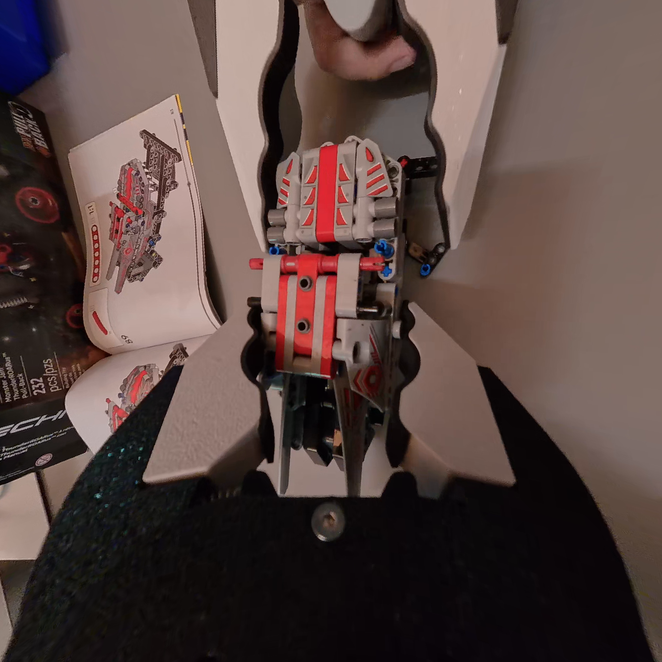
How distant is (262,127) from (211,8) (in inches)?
1.53

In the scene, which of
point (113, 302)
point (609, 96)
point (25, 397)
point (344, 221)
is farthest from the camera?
point (113, 302)

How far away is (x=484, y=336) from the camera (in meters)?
0.17

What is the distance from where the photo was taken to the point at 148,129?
0.757 ft

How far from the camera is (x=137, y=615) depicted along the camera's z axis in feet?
0.13

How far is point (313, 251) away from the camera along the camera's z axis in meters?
0.13

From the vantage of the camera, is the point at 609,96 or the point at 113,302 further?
the point at 113,302

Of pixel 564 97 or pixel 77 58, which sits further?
pixel 77 58

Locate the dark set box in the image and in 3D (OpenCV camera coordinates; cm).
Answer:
(32, 286), at (-23.3, -3.5, 21.7)

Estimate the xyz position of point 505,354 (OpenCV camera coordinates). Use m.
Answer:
(0.108, 0.015, 0.172)

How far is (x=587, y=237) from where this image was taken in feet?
0.51

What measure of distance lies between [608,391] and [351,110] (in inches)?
9.25

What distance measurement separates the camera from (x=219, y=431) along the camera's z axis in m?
0.07

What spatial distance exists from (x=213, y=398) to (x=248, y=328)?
0.04 meters

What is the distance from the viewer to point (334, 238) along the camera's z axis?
0.12 metres

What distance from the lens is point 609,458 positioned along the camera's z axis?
0.529 ft

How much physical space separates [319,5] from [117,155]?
21.6 centimetres

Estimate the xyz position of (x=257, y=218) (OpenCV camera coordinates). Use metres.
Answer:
(-0.035, -0.054, 0.132)
